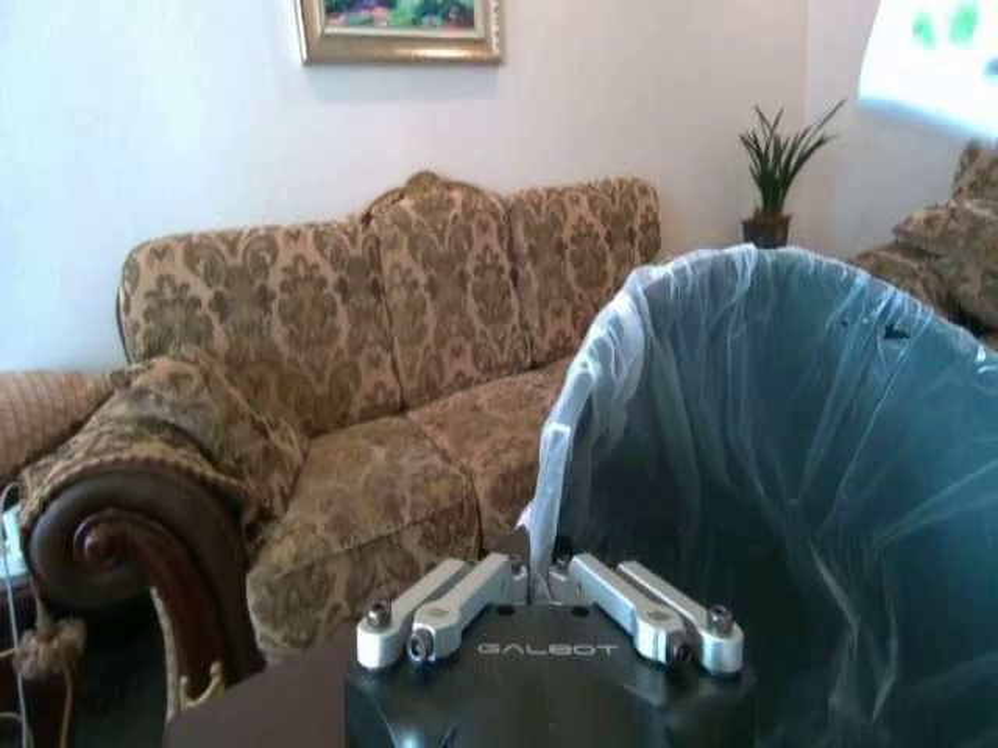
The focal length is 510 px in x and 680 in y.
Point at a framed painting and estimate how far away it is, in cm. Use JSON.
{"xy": [331, 31], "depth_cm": 186.1}
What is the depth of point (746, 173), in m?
3.028
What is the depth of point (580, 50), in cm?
238.4
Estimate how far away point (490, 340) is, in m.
1.930
